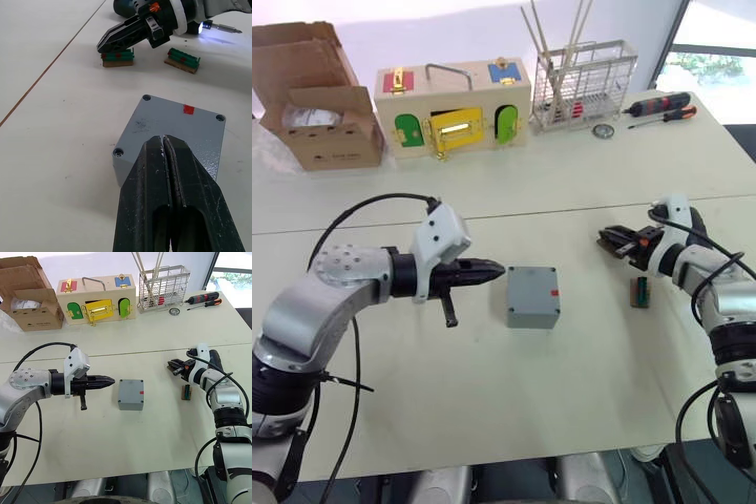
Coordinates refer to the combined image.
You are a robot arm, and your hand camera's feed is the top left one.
Tell me how far into the scene point 156,64 sits, measured from the camera. Use millimetres. A rough figure will do.
roughly 305 mm
dist the small wood-and-green block at pixel 117,58 to the lid at pixel 181,123? Use millimetres. A rough figure will do.
roughly 169 mm
Give an estimate of the distance between point 107,147 and point 165,118. Use millimetres. A rough figure will do.
roughly 76 mm
Is the small wood-and-green block at pixel 117,58 out past 450 mm from the camera?
no
which one closer to camera, point 147,152 or point 165,118?
point 147,152
